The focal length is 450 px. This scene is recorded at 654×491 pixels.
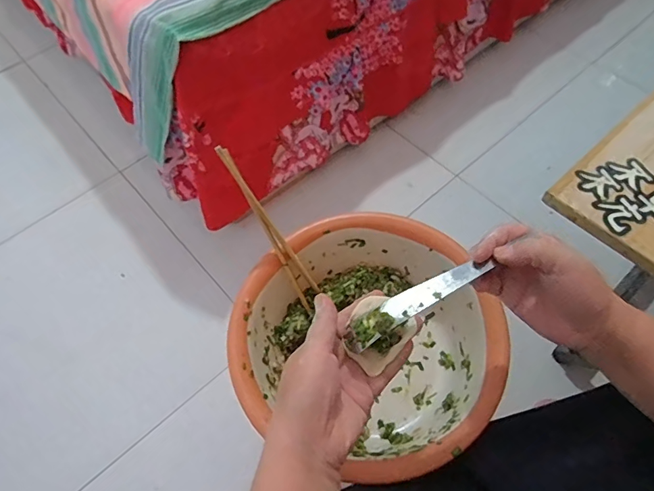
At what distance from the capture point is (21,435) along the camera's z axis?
845 mm

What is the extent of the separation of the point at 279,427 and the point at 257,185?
28.04 inches

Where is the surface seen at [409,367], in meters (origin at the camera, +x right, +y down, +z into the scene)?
(0.105, 0.154, 0.556)

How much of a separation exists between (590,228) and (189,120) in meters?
0.60

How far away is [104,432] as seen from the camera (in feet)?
2.73

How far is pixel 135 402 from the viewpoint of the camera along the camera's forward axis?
860mm

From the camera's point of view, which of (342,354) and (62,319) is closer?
(342,354)

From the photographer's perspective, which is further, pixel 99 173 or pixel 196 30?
pixel 99 173

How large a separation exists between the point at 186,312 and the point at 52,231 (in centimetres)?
40.6

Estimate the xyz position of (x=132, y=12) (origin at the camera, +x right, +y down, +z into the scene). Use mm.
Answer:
(-288, -347, 690)

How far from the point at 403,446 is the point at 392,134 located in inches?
32.99

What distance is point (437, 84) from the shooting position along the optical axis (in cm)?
116.4

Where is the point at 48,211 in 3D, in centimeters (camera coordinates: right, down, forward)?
(-66.1, -8.1, 110.7)

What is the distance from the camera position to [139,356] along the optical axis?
0.91 metres

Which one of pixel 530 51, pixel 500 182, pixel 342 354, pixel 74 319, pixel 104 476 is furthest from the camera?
pixel 530 51

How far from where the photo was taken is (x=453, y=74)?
1134 millimetres

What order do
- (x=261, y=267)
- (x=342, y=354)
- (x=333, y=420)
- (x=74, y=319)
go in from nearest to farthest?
1. (x=333, y=420)
2. (x=342, y=354)
3. (x=261, y=267)
4. (x=74, y=319)

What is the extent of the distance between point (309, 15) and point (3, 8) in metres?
1.80

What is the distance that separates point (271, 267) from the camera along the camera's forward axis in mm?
528

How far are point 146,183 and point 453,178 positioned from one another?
29.54 inches

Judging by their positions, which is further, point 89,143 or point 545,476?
point 89,143

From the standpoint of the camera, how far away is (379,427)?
51.9 cm

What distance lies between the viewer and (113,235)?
3.432 feet
